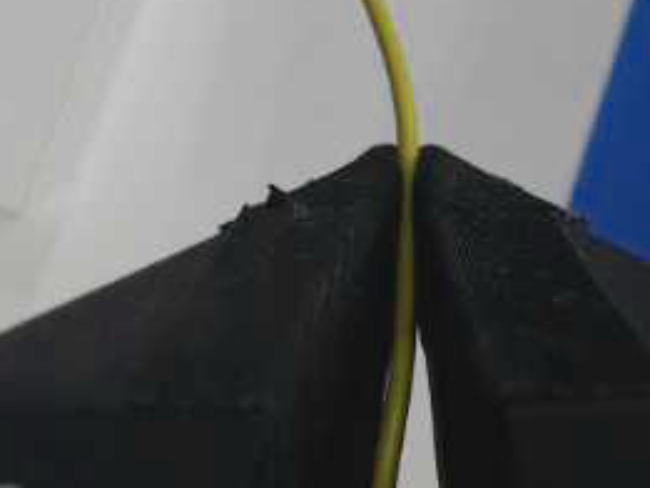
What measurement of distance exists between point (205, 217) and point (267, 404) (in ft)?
0.63

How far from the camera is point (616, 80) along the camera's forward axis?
0.941ft

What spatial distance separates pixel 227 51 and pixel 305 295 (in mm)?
173

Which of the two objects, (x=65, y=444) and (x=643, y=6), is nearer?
(x=65, y=444)

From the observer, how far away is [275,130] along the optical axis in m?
0.27

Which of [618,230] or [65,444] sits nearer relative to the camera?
[65,444]

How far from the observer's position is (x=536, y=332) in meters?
0.09

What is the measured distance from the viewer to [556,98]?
0.912 ft

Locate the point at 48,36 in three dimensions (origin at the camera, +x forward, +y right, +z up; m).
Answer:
(0.244, -0.043, 0.032)

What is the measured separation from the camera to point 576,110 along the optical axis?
0.916ft

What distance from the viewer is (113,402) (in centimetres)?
7.7

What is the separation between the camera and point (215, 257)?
0.364 feet

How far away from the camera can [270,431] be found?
2.99 inches

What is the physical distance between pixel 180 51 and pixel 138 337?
181mm

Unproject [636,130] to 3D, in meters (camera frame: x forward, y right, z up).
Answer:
(0.287, 0.057, 0.021)

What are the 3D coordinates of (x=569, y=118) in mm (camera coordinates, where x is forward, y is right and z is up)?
(279, 43, 22)

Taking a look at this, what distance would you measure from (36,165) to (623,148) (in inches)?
4.23

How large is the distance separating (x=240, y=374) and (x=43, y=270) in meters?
0.18

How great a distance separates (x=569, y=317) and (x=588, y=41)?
18.9 cm

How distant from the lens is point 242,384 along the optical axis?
80mm
